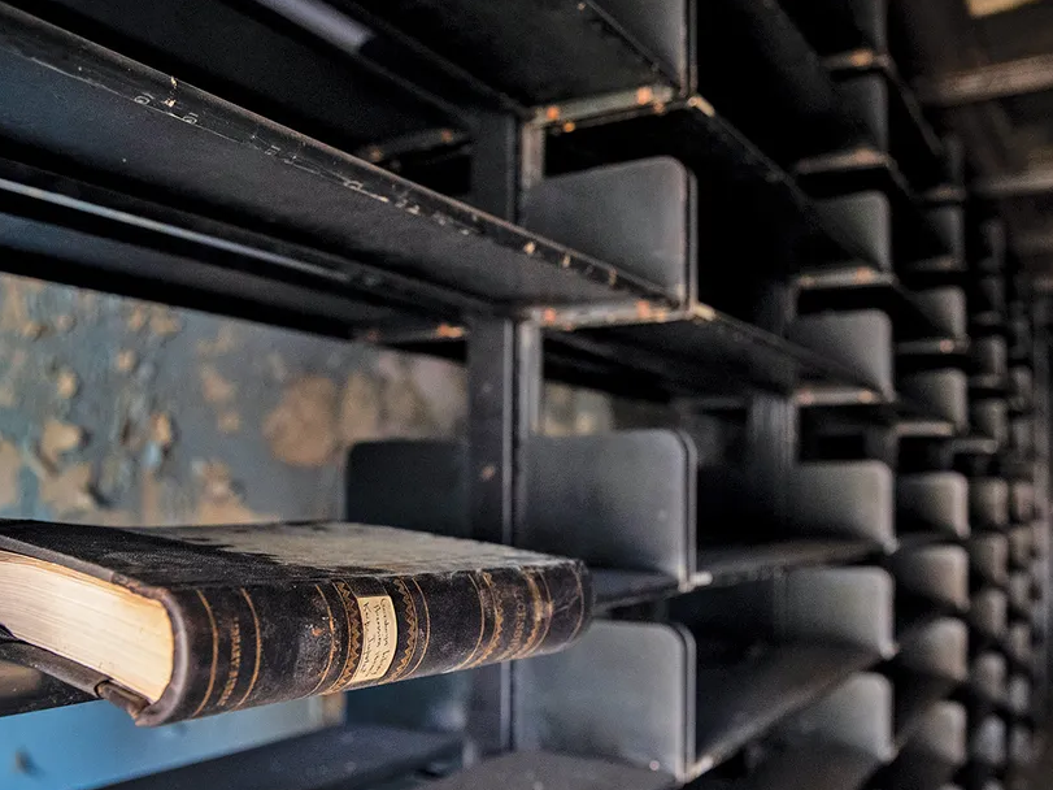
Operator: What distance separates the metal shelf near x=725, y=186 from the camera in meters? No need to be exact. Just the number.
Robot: 1.8
